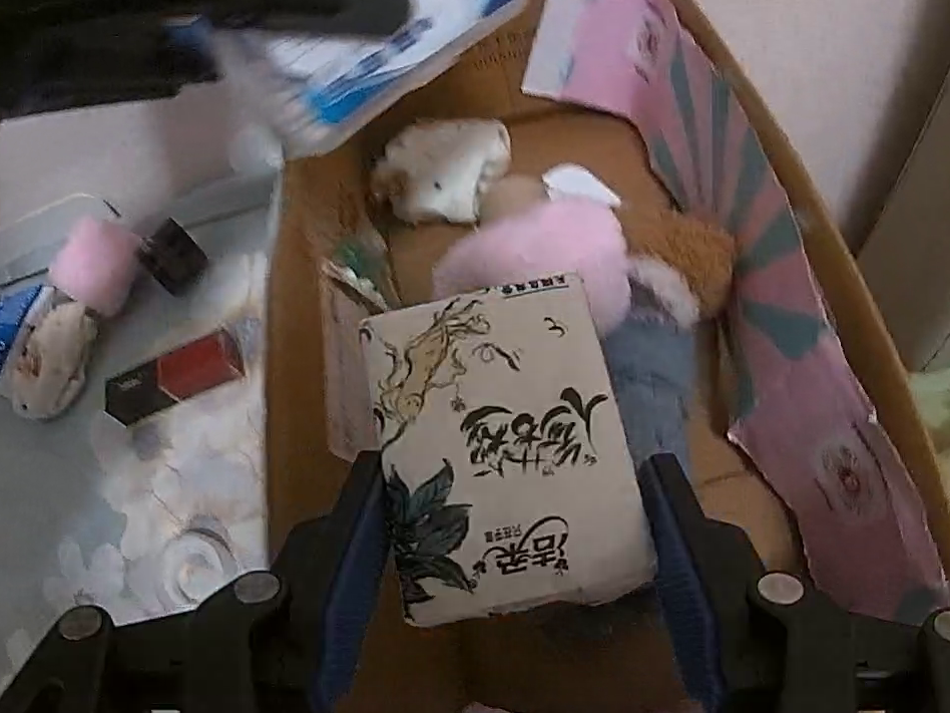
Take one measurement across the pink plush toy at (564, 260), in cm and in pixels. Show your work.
True size ≈ 5.7 cm
Endpoints: (463, 237), (628, 275)
Size in the image = √((628 - 463)² + (275 - 237)²) = 169 px
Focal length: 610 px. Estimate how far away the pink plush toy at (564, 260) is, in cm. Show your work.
Distance = focal length × true size / size in the image = 610 × 5.7 / 169 = 20.6 cm
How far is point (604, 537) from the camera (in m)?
0.11
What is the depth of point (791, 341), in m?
0.18
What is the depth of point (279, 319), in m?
0.17
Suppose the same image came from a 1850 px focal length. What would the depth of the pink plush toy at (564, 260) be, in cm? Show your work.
Distance = focal length × true size / size in the image = 1850 × 5.7 / 169 = 62.4 cm
